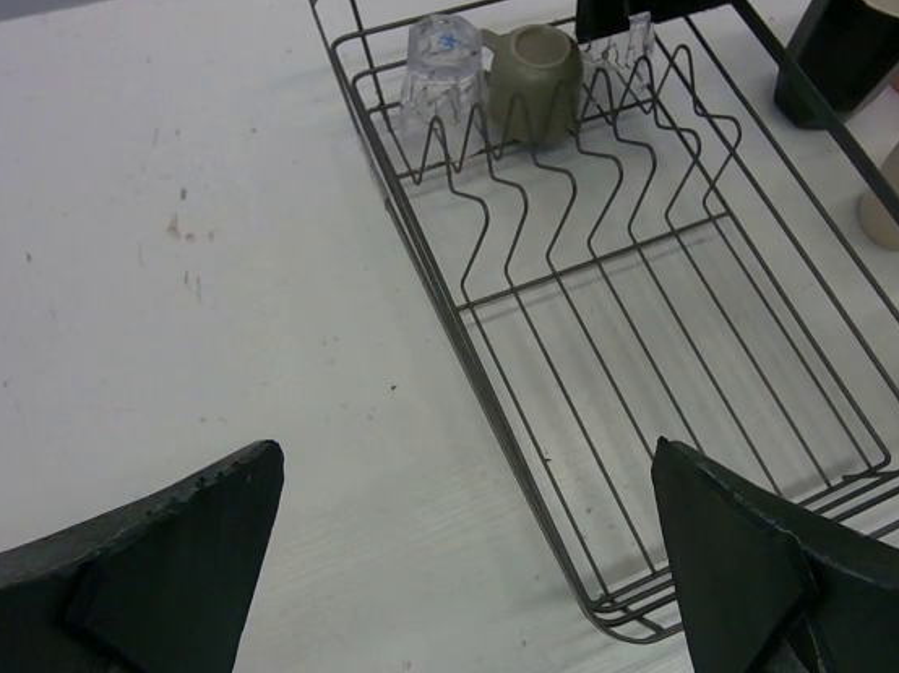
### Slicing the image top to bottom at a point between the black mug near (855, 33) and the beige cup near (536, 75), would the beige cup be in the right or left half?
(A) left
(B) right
(A)

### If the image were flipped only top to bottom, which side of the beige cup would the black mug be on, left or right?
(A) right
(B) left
(A)

